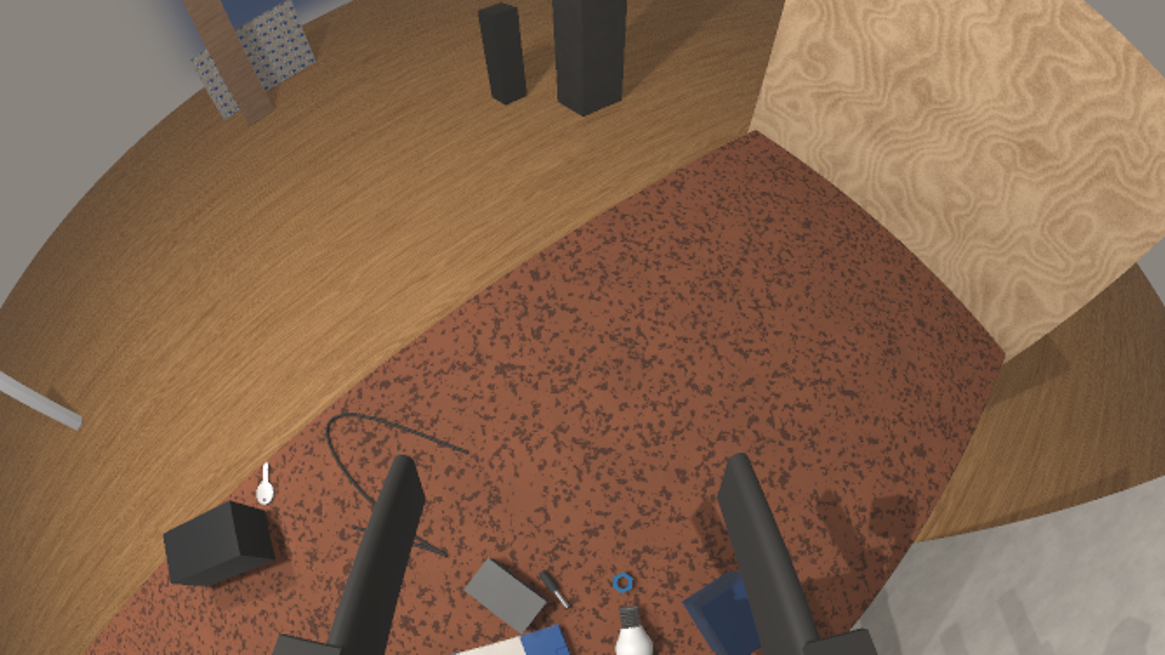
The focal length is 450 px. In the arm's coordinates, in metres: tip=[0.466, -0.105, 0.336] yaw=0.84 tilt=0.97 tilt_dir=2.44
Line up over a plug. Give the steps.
Plug: pixel (552, 586)
Spot straight below the gripper: (582, 534)
Offset right in the image ~ -0.026 m
Offset up in the image ~ -0.045 m
Image right, in the arm's axes = (cos(yaw), sin(yaw)) = (cos(0.84), sin(0.84)) = (0.667, 0.745)
Image up, in the arm's axes = (-sin(yaw), cos(yaw)) = (-0.745, 0.667)
Move = offset right * image right + offset up * image up = -0.026 * (0.667, 0.745) + (-0.045) * (-0.745, 0.667) = (0.016, -0.049) m
Goal = tip + move = (0.466, -0.105) + (0.016, -0.049) = (0.482, -0.154) m
Length of the move = sqrt(0.016**2 + (-0.049)**2) = 0.052 m
Lined up before the move (within 0.02 m)? 0.052 >= 0.02, so no
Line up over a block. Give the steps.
Block: pixel (505, 594)
Spot straight below the gripper: (582, 534)
Offset right in the image ~ -0.064 m
Offset up in the image ~ -0.053 m
Image right, in the arm's axes = (cos(yaw), sin(yaw)) = (cos(0.84), sin(0.84)) = (0.667, 0.745)
Image up, in the arm's axes = (-sin(yaw), cos(yaw)) = (-0.745, 0.667)
Move = offset right * image right + offset up * image up = -0.064 * (0.667, 0.745) + (-0.053) * (-0.745, 0.667) = (-0.003, -0.083) m
Goal = tip + move = (0.466, -0.105) + (-0.003, -0.083) = (0.463, -0.188) m
Length of the move = sqrt((-0.003)**2 + (-0.083)**2) = 0.083 m
Lined up before the move (within 0.02 m)? 0.083 >= 0.02, so no
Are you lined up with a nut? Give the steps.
Nut: pixel (629, 584)
Spot straight below the gripper: (582, 534)
Offset right in the image ~ 0.039 m
Offset up in the image ~ -0.045 m
Image right, in the arm's axes = (cos(yaw), sin(yaw)) = (cos(0.84), sin(0.84)) = (0.667, 0.745)
Image up, in the arm's axes = (-sin(yaw), cos(yaw)) = (-0.745, 0.667)
Move = offset right * image right + offset up * image up = 0.039 * (0.667, 0.745) + (-0.045) * (-0.745, 0.667) = (0.060, -0.001) m
Goal = tip + move = (0.466, -0.105) + (0.060, -0.001) = (0.526, -0.106) m
Length of the move = sqrt(0.060**2 + (-0.001)**2) = 0.060 m
Lined up (within 0.02 m)? 0.060 >= 0.02, so no
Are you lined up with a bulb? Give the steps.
Bulb: pixel (633, 638)
Spot straight below the gripper: (582, 534)
Offset right in the image ~ 0.040 m
Offset up in the image ~ -0.089 m
Image right, in the arm's axes = (cos(yaw), sin(yaw)) = (cos(0.84), sin(0.84)) = (0.667, 0.745)
Image up, in the arm's axes = (-sin(yaw), cos(yaw)) = (-0.745, 0.667)
Move = offset right * image right + offset up * image up = 0.040 * (0.667, 0.745) + (-0.089) * (-0.745, 0.667) = (0.093, -0.030) m
Goal = tip + move = (0.466, -0.105) + (0.093, -0.030) = (0.559, -0.135) m
Length of the move = sqrt(0.093**2 + (-0.030)**2) = 0.098 m
Lined up (within 0.02 m)? 0.098 >= 0.02, so no
